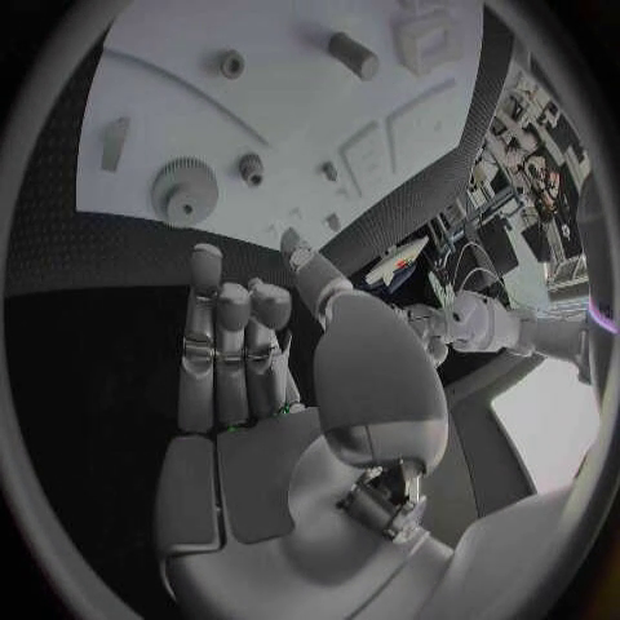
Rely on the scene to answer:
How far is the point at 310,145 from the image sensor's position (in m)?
0.149

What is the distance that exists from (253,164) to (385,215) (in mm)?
350

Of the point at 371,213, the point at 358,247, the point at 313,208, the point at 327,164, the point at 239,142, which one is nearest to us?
the point at 239,142

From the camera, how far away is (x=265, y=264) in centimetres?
33.9

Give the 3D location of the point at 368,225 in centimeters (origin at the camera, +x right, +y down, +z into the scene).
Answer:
(15.6, -16.6, 38.9)

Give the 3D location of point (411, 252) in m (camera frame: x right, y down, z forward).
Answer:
(0.935, -0.405, 1.326)

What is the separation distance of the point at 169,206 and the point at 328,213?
9.27 inches

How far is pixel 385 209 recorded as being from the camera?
0.350 meters

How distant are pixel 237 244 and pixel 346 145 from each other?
0.611 ft

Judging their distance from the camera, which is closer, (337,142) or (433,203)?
(337,142)

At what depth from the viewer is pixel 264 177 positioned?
6.39 inches

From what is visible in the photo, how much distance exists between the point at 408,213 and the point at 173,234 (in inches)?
21.27

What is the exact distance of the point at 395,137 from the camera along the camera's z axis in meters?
0.166

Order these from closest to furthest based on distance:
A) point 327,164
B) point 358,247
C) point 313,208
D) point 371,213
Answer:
1. point 327,164
2. point 313,208
3. point 371,213
4. point 358,247

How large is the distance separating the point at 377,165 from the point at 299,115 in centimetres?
14.3

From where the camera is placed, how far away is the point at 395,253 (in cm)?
124.0

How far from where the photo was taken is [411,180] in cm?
27.4

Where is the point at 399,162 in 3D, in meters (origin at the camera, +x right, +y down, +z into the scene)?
(0.149, -0.187, 0.211)

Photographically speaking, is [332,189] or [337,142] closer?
[337,142]

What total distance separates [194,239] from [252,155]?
0.380 ft

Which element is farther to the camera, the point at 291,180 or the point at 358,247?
the point at 358,247

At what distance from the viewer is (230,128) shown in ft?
0.335

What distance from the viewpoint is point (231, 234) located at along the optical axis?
21.4 centimetres
